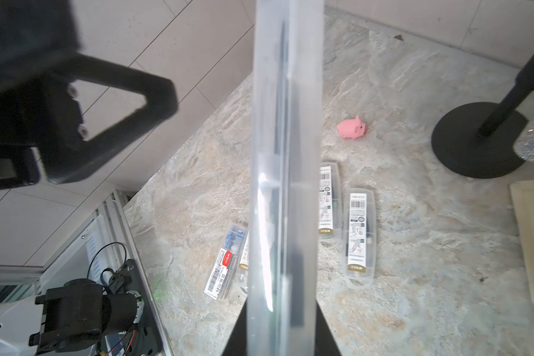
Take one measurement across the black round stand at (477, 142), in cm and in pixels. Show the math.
Actual size: about 11.4 cm
Edge pixels: (475, 178), (481, 102)
Size in pixels = sqrt((481 - 475)^2 + (178 - 102)^2) = 76 px
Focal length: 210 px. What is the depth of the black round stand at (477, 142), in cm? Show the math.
Distance = focal length * actual size / size in pixels = 210 * 11.4 / 76 = 31.5 cm
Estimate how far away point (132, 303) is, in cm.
39.8
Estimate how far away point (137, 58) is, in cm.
45.3
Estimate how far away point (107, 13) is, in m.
0.389
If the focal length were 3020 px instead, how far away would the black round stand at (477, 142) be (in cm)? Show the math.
Distance = focal length * actual size / size in pixels = 3020 * 11.4 / 76 = 453.0 cm
